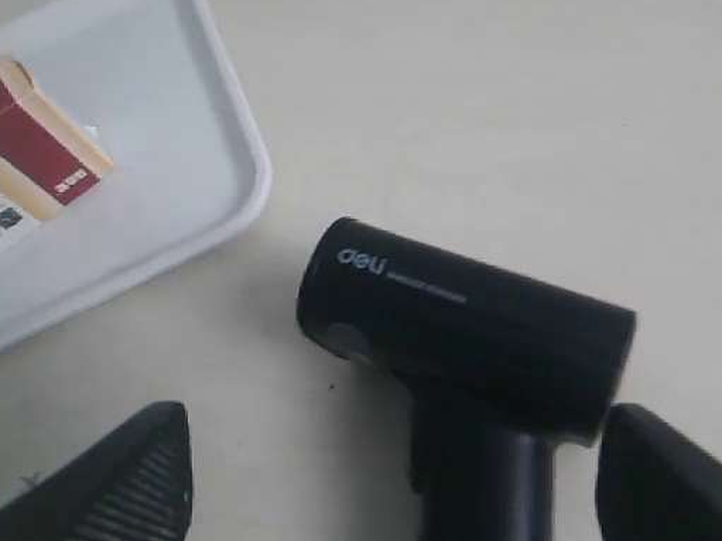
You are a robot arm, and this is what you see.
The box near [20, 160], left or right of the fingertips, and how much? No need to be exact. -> left 152 millimeters
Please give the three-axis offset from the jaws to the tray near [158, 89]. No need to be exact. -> left 112 millimeters; up 32 millimeters; forward 248 millimeters
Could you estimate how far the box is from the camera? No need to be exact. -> 287 millimeters
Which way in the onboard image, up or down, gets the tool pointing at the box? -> up
